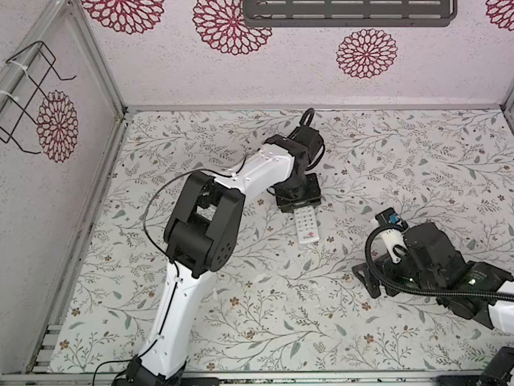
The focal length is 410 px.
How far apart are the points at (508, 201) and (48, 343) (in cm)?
108.7
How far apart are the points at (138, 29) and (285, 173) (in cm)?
62.0
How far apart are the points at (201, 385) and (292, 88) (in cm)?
79.2
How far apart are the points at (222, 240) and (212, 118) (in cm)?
68.3
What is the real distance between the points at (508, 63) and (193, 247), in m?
1.026
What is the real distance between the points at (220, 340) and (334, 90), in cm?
75.2
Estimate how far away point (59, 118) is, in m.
0.983
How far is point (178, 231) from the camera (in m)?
0.603
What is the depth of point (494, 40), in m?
1.112
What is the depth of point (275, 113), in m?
1.232
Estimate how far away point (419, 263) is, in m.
0.657
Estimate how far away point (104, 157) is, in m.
1.177
